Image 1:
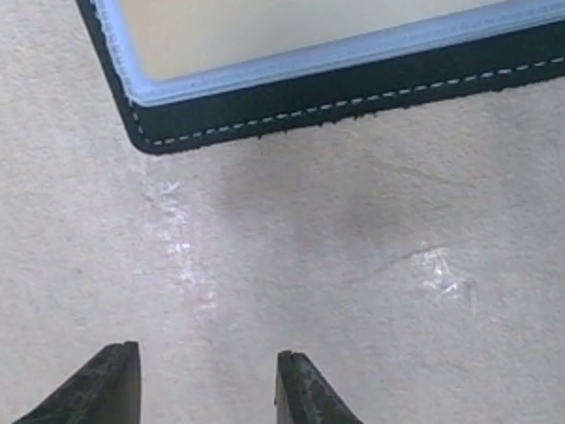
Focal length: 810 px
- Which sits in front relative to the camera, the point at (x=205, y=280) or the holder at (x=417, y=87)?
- the holder at (x=417, y=87)
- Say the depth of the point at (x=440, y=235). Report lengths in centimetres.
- about 16.5cm
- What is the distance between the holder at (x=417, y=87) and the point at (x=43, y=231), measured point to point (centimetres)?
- about 8.9cm
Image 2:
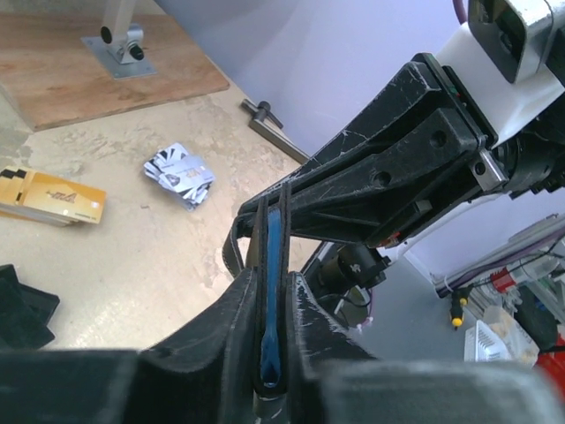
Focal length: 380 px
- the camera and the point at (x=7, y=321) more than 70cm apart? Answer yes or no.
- no
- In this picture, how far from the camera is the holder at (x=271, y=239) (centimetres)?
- about 13.5cm
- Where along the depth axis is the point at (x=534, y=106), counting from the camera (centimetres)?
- about 16.7cm
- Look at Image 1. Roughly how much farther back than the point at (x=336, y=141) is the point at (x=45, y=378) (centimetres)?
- about 4.0cm
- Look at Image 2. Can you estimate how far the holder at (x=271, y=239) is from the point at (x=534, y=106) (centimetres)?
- about 13.5cm
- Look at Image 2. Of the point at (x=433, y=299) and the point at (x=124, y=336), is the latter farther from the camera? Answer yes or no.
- no
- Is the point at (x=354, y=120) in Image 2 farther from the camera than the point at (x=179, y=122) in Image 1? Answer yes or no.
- yes
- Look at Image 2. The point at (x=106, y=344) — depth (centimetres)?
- about 45.2cm
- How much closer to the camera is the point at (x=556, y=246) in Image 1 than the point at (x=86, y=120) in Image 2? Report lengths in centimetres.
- 44.6cm
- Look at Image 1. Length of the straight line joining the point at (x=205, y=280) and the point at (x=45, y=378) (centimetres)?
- about 5.4cm
